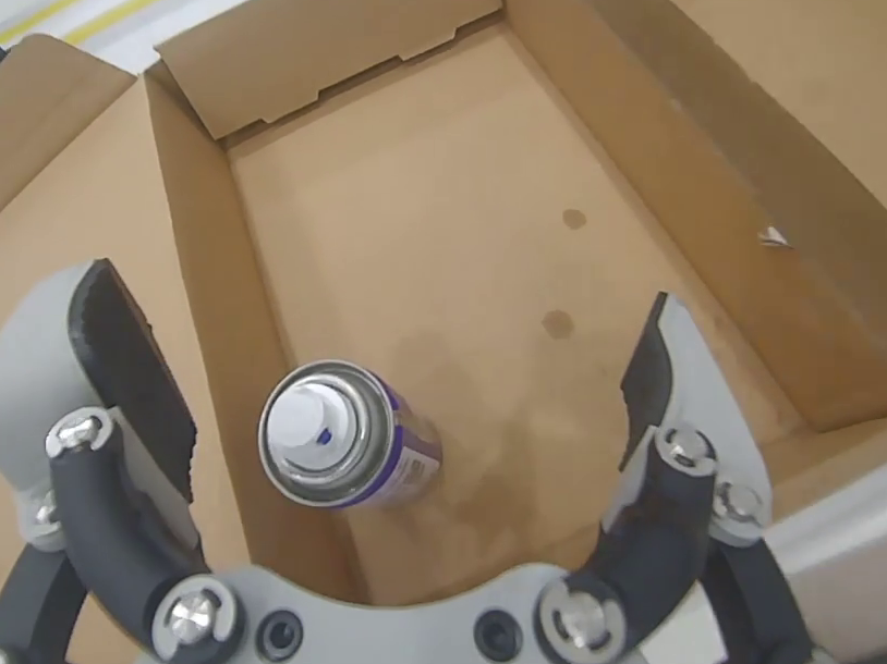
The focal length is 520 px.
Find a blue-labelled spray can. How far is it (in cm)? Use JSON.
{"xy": [345, 450], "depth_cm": 14.2}
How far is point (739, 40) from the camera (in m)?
0.286
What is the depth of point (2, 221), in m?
0.329
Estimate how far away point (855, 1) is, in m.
0.279
